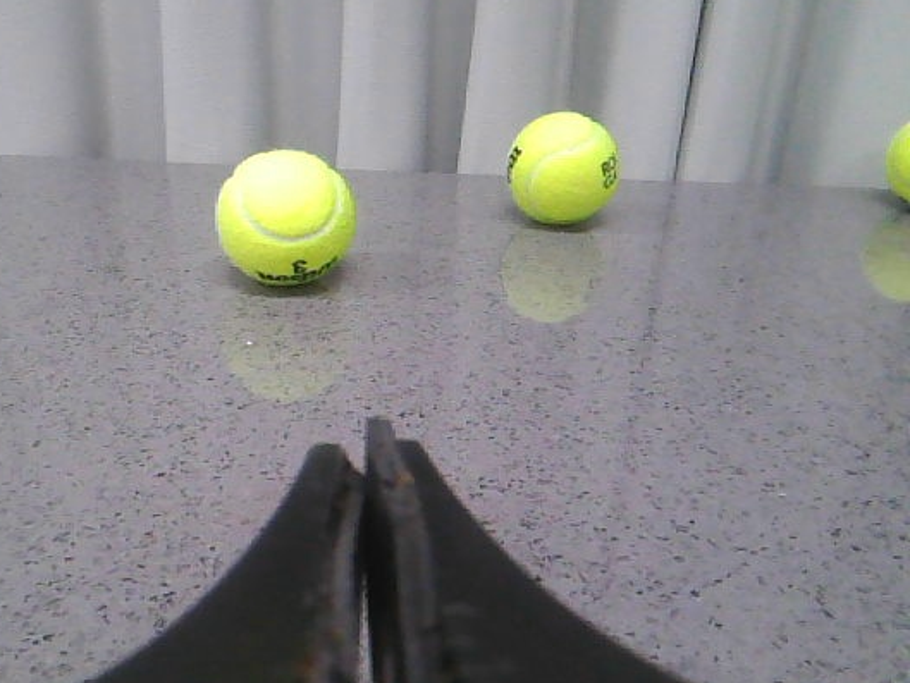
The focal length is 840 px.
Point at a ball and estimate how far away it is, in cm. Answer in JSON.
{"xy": [563, 155], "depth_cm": 47.6}
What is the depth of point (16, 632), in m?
0.202
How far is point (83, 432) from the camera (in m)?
0.284
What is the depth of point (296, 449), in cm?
27.7
